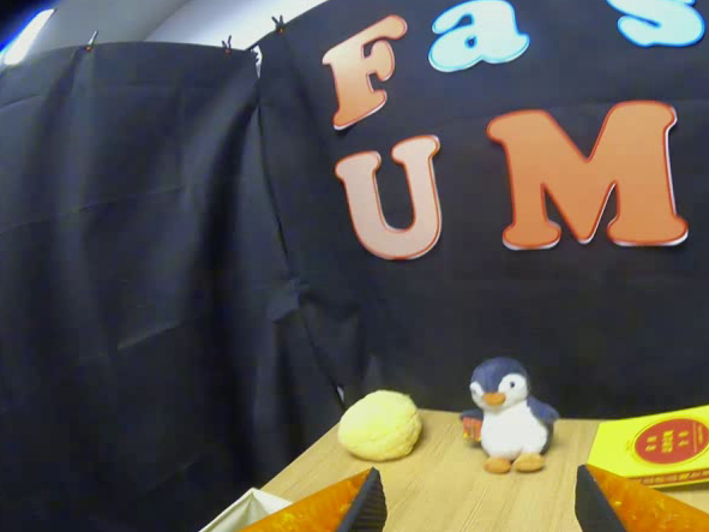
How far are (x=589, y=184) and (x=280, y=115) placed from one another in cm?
94.3

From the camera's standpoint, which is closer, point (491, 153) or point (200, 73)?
point (491, 153)

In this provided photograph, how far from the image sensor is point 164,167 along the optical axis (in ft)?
3.288

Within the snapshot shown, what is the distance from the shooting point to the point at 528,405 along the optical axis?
56.2 centimetres

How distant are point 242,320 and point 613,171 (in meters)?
1.023

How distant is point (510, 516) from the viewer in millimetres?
423

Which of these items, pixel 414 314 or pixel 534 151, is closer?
pixel 534 151

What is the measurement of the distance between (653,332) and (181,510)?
4.133ft

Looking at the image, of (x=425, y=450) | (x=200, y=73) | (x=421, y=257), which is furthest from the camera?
(x=200, y=73)

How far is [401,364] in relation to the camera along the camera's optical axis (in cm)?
102.9

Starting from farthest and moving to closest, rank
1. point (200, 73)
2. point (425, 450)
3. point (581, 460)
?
point (200, 73) > point (425, 450) > point (581, 460)

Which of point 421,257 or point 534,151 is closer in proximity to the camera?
point 534,151

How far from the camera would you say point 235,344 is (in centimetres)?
110.1

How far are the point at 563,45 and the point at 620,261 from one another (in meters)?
0.518

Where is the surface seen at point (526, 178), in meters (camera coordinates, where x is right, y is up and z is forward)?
(0.318, 0.204, 0.695)

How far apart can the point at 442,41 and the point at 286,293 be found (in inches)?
34.62

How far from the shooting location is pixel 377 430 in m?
0.656

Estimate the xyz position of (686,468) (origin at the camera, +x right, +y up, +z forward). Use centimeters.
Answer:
(40.8, -29.8, 30.3)

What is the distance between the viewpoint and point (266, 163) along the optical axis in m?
1.232

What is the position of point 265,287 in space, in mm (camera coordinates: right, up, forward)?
(-269, -66, 1161)

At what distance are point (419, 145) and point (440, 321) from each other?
470mm

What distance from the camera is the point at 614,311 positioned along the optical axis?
61.5 centimetres

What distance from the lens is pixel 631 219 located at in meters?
0.569
